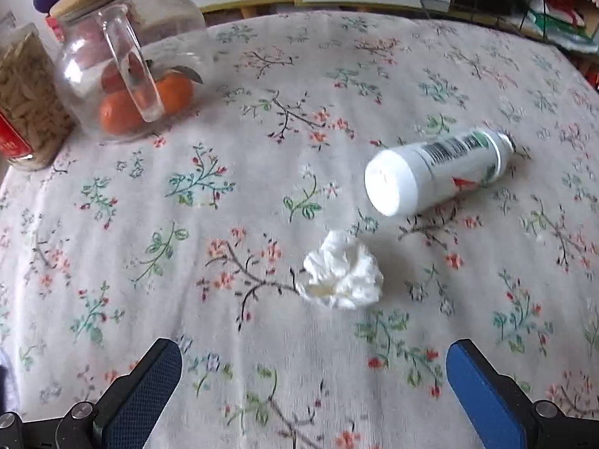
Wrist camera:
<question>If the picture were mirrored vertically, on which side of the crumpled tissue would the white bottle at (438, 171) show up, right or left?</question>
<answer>Right</answer>
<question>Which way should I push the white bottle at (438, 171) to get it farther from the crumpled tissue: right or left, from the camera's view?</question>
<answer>Right</answer>
